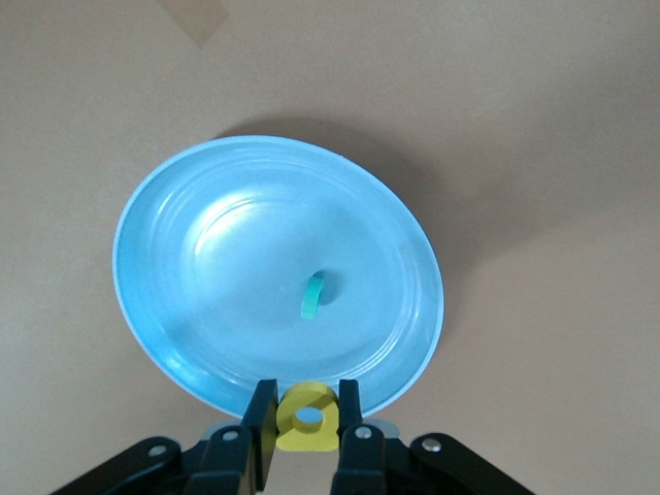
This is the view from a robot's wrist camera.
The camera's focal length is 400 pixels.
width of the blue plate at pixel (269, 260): 19.1 cm
